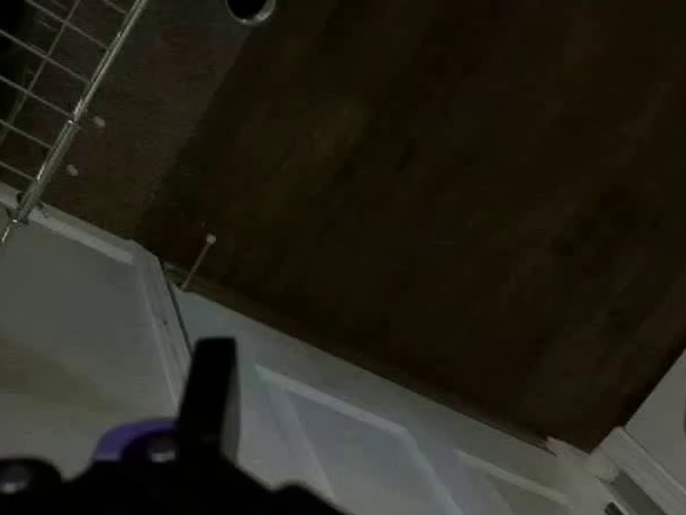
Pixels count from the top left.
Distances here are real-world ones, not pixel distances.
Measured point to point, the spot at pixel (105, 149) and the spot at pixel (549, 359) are 0.99m apart.
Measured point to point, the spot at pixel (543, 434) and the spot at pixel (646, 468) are 0.24m apart.
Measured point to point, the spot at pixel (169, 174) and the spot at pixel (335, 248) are 0.32m apart.
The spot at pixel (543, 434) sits 1.84m from the camera.
